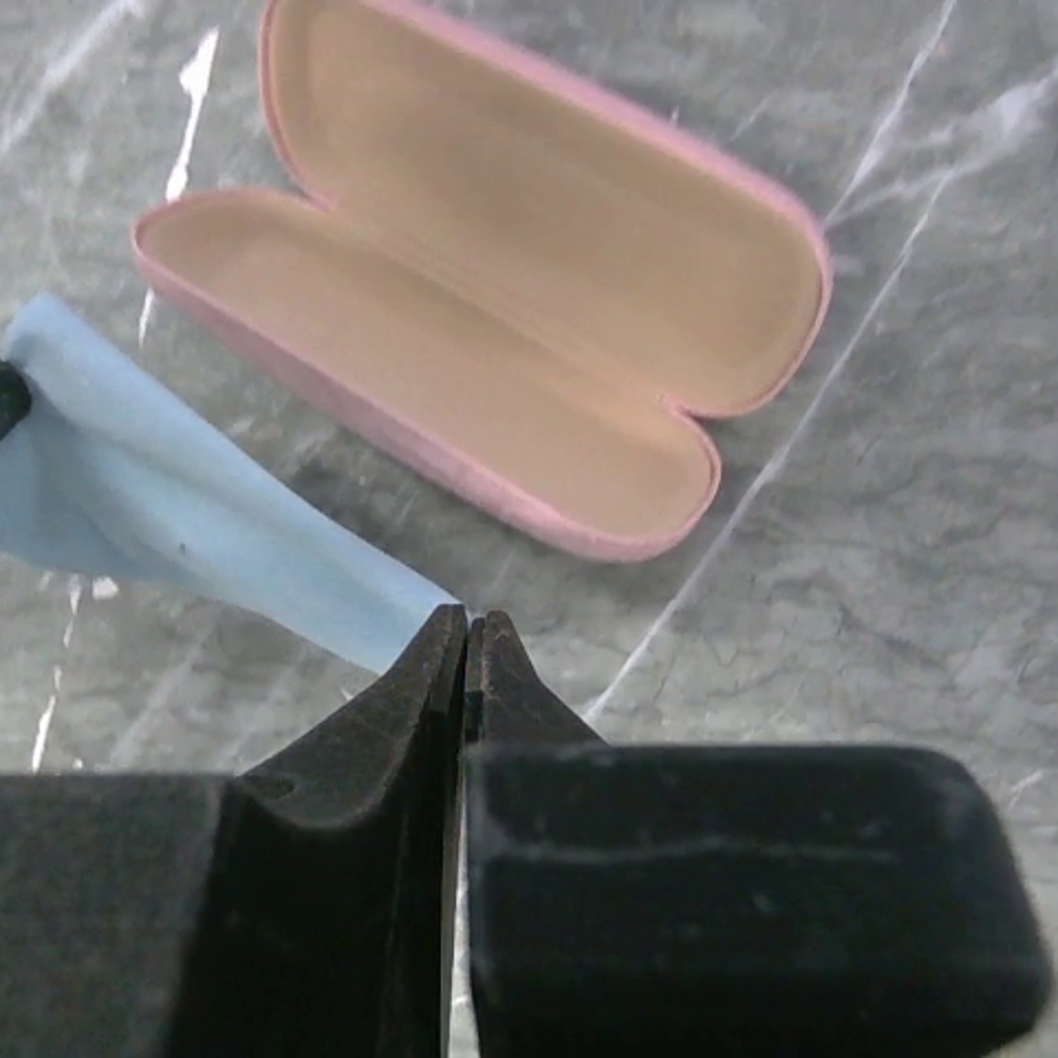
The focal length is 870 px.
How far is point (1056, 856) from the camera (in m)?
0.20
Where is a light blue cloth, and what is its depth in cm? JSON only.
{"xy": [115, 483], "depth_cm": 19.0}
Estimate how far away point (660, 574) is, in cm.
22.9
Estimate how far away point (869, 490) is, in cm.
21.9
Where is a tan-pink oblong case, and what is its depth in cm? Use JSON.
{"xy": [516, 281], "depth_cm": 23.3}
